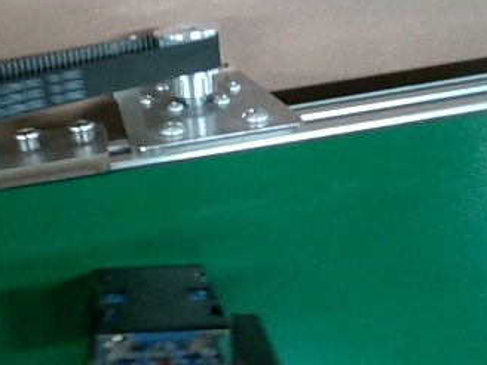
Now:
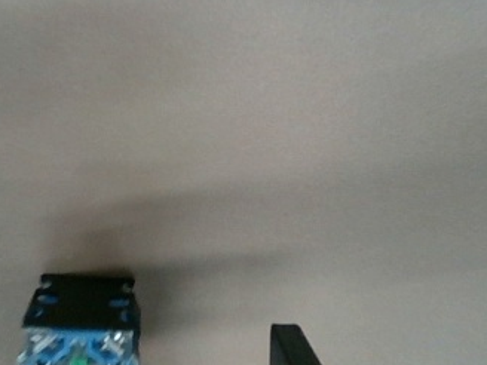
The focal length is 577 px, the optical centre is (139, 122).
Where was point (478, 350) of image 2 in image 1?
out of view
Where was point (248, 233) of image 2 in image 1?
out of view
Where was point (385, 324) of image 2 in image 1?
out of view
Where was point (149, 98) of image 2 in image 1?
out of view
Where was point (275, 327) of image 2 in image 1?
on the gripper
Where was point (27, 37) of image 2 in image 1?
out of view
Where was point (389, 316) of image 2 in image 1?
out of view
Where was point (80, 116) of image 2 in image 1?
out of view
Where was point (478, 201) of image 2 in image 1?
out of view
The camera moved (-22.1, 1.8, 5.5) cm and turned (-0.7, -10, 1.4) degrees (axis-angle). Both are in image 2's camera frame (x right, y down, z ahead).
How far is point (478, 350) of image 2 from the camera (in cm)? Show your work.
In image 1: out of view, so can't triangulate
Depth ≈ 20.3 cm
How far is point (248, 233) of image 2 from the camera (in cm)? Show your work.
In image 1: out of view, so can't triangulate
Depth ≈ 19.0 cm
